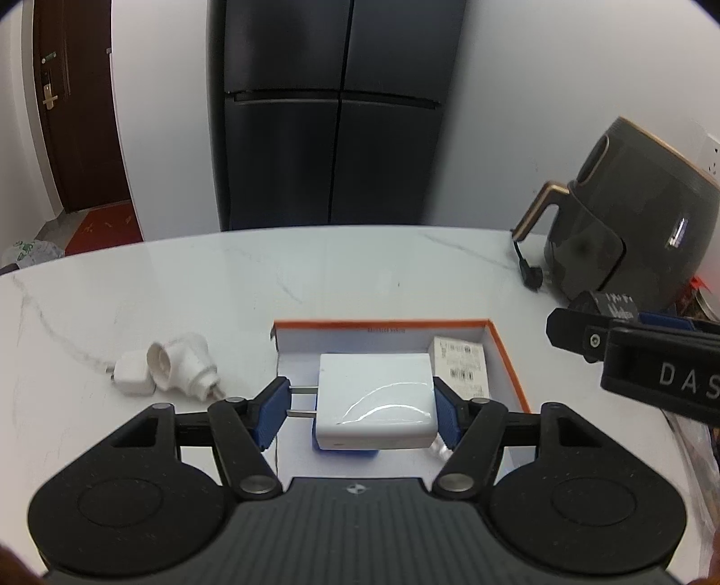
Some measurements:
Q1. Suppose the dark air fryer got nudged directly away from the white charger. Would it move to the right or left in the image?
A1. Right.

Q2. Scanning the image column by column from left to right, which do you reach first, the dark air fryer or the white charger?
A2. The white charger.

Q3. If depth keying removed only the more distant of the white charger and the white labelled adapter, would the white labelled adapter disappear from the picture?
A3. Yes.

Q4. If this were one lens of a stereo pair, which would show the smaller disparity between left and right images: the white charger or the dark air fryer?
A4. The dark air fryer.

